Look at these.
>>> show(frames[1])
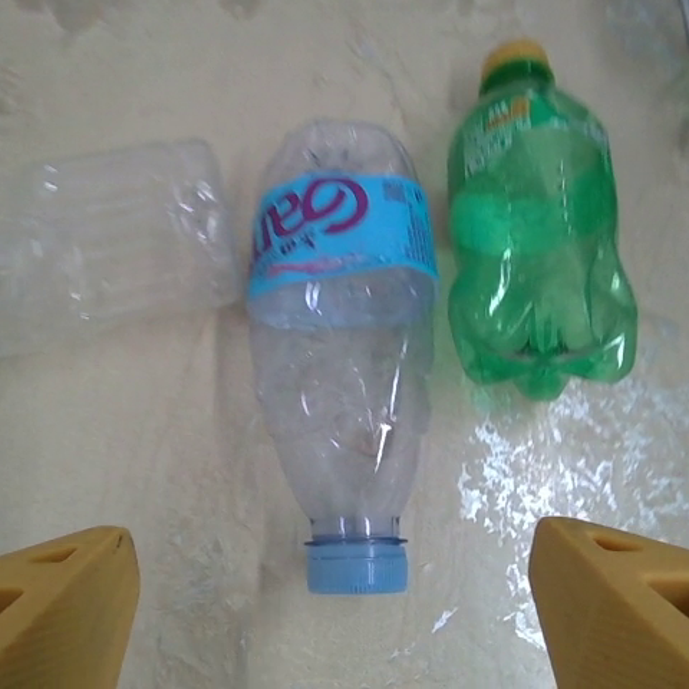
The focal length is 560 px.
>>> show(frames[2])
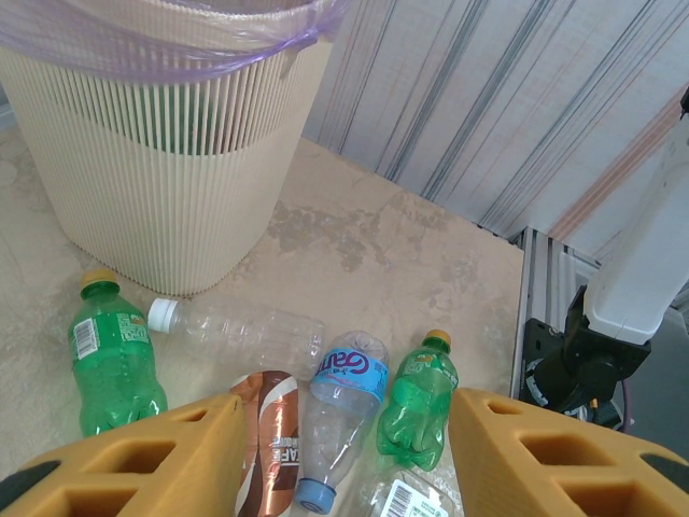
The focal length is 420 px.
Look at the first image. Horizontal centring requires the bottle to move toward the left.
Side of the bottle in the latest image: left.
